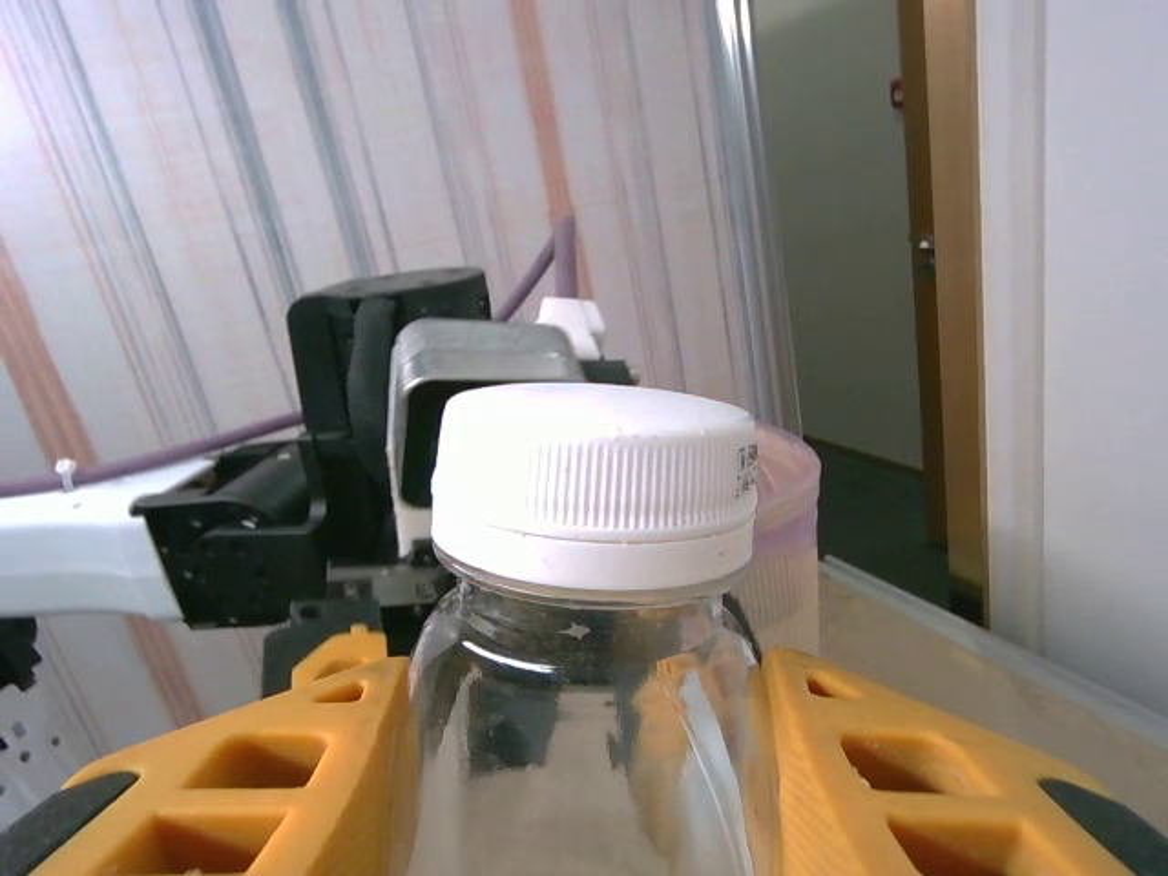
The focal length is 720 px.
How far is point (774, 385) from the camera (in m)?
0.933
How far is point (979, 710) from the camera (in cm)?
67.7
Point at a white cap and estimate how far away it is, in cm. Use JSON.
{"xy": [614, 491], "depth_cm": 7.2}
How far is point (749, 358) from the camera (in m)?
0.931
